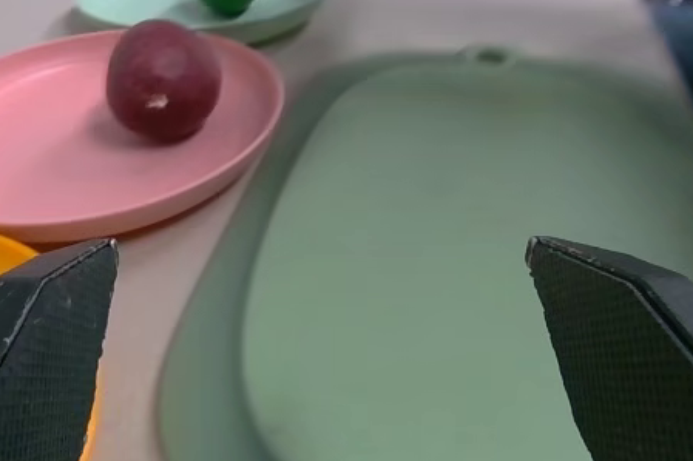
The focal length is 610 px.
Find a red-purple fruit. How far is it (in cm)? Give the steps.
Location: (164, 68)
Opposite edges: (112, 56), (214, 107)
Size in the image = sqrt((214 - 112)^2 + (107 - 56)^2) = 114 px
Physical size: about 5.8 cm
Distance = focal length * physical size / size in the image = 610 * 5.8 / 114 = 31.0 cm
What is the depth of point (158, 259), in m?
0.26
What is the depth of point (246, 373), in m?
0.20
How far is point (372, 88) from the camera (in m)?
0.36
